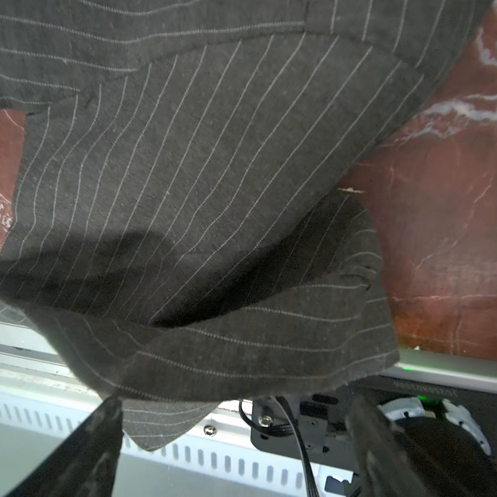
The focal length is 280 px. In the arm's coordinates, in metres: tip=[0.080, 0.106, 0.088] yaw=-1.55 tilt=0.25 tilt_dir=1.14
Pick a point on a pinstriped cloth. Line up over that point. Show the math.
Pinstriped cloth: at (186, 264)
Spot straight below the gripper: (232, 398)
Gap right in the image: about -0.037 m
Gap up in the image: about 0.022 m
Image right, in the arm's axes = (cos(yaw), sin(yaw)) = (cos(-1.55), sin(-1.55)) = (0.021, -1.000)
Image up, in the arm's axes = (-sin(yaw), cos(yaw)) = (1.000, 0.021)
Move = gap right * image right + gap up * image up = -0.037 * (0.021, -1.000) + 0.022 * (1.000, 0.021) = (0.021, 0.037) m
Goal = tip + move = (0.080, 0.106) + (0.021, 0.037) = (0.101, 0.143) m
Length of the move = sqrt(0.021^2 + 0.037^2) = 0.043 m
Lined up before moving (within 0.02 m)? 0.043 >= 0.02, so no
